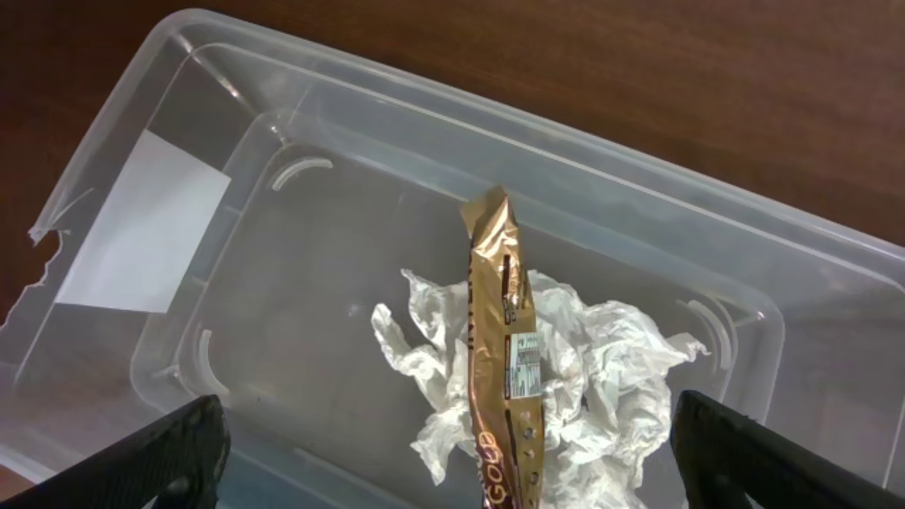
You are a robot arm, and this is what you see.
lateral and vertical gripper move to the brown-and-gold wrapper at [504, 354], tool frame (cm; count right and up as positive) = +2.4, -6.1
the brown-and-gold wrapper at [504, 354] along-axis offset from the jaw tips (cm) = 9.8
